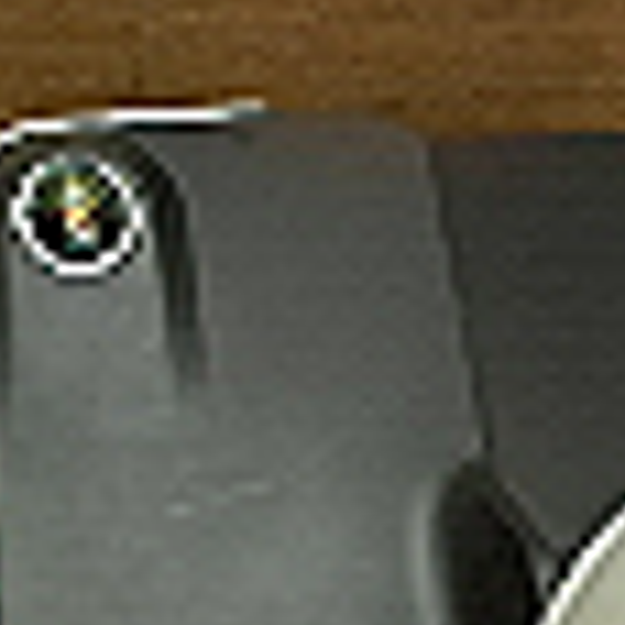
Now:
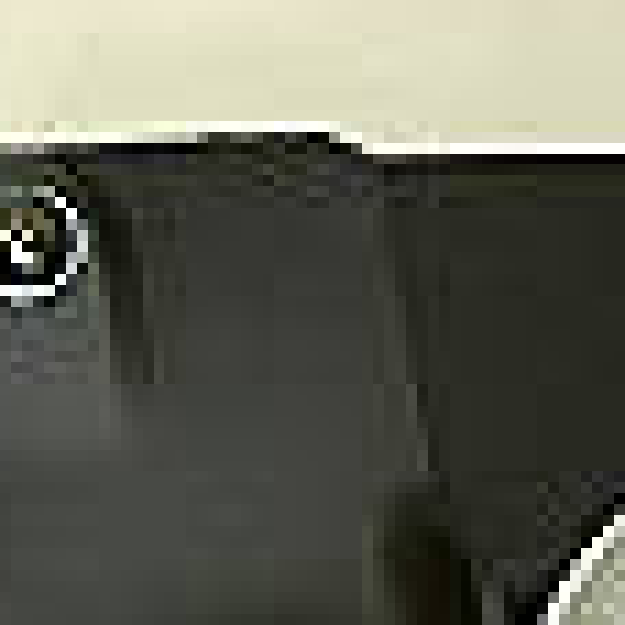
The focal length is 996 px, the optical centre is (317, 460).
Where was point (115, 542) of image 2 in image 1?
[169, 513]
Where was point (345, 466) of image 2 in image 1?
[396, 438]
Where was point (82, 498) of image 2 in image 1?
[136, 470]
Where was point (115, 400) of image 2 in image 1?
[168, 373]
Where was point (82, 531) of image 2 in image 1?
[137, 502]
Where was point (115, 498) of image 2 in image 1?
[169, 470]
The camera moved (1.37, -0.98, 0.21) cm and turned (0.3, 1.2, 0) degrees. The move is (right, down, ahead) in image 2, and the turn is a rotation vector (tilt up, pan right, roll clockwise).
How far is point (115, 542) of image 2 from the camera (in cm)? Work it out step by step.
Same point in image 1: (169, 513)
Lens distortion: small
With the camera's turn undone = (169, 513) rotated by (-0.3, -1.2, 0) degrees = (148, 518)
Disparity in x = 148 − 115 = 33 px
Pixels from centre = 148 − 317 = -169 px
Depth = (focal length × move right − pixels from centre × move ahead) / disparity = (996 × 1.37 − (-169) × 0.21) / 33 = (1364.52 − (-35.49)) / 33 = 1400.01 / 33 = 42.4 cm
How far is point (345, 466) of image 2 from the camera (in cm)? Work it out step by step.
Same point in image 1: (396, 438)
Lens distortion: small
With the camera's turn undone = (396, 438) rotated by (-0.3, -1.2, 0) degrees = (375, 443)
Disparity in x = 375 − 345 = 30 px
Pixels from centre = 375 − 317 = 58 px
Depth = (focal length × move right − pixels from centre × move ahead) / disparity = (996 × 1.37 − 58 × 0.21) / 30 = (1364.52 − 12.18) / 30 = 1352.34 / 30 = 45.1 cm
